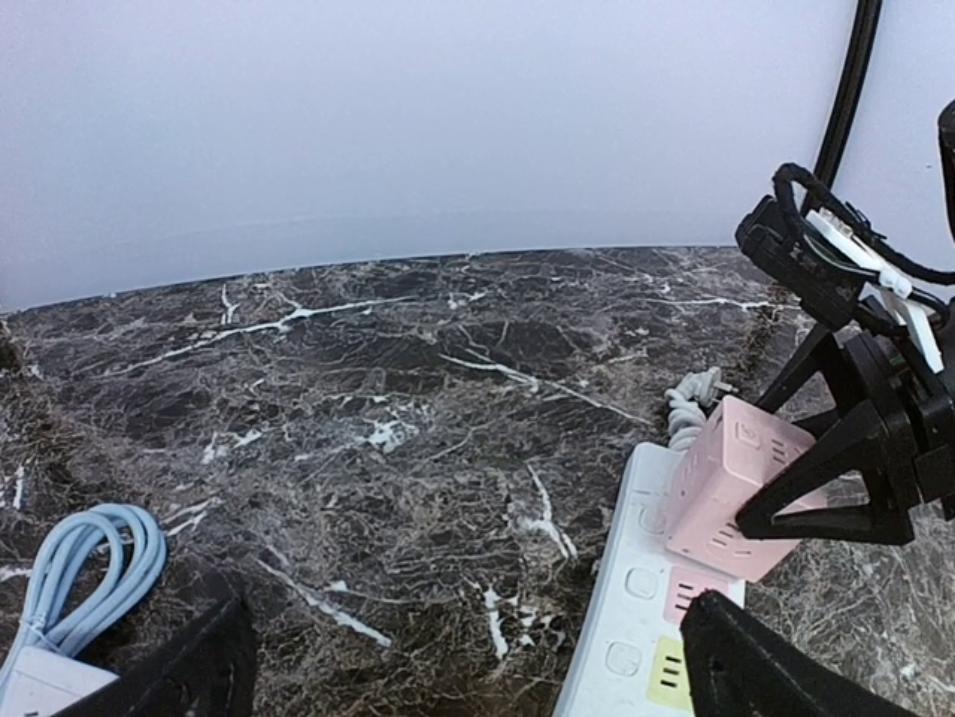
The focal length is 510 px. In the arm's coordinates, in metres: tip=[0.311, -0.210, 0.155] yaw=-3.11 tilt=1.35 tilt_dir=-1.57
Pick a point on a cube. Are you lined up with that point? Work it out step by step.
Cube: at (739, 486)
Spot straight below the gripper: below the image
Offset right in the image ≈ 0.118 m
Offset up in the image ≈ 0.079 m
Image right, in the arm's axes = (cos(yaw), sin(yaw)) = (cos(-3.11), sin(-3.11)) = (-1.000, -0.032)
Image up, in the arm's axes = (-sin(yaw), cos(yaw)) = (0.032, -1.000)
Move = offset right * image right + offset up * image up = 0.118 * (-1.000, -0.032) + 0.079 * (0.032, -1.000) = (-0.115, -0.083) m
Goal = tip + move = (0.311, -0.210) + (-0.115, -0.083) = (0.196, -0.293) m
Length of the move = sqrt((-0.115)^2 + (-0.083)^2) = 0.142 m
Lined up (within 0.02 m)? 0.142 >= 0.02, so no
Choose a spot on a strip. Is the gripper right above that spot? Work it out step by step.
Strip: at (634, 635)
Spot straight below the gripper: below the image
Offset right in the image ≈ 0.088 m
Offset up in the image ≈ 0.046 m
Image right, in the arm's axes = (cos(yaw), sin(yaw)) = (cos(-3.11), sin(-3.11)) = (-1.000, -0.032)
Image up, in the arm's axes = (-sin(yaw), cos(yaw)) = (0.032, -1.000)
Move = offset right * image right + offset up * image up = 0.088 * (-1.000, -0.032) + 0.046 * (0.032, -1.000) = (-0.087, -0.049) m
Goal = tip + move = (0.311, -0.210) + (-0.087, -0.049) = (0.224, -0.259) m
Length of the move = sqrt((-0.087)^2 + (-0.049)^2) = 0.100 m
Lined up (within 0.02 m)? 0.100 >= 0.02, so no
